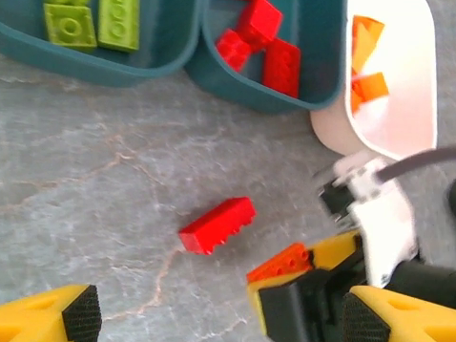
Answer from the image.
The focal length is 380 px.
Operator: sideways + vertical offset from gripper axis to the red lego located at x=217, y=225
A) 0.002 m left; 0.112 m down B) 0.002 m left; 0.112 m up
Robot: A
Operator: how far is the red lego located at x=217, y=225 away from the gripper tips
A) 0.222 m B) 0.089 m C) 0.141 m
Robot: A
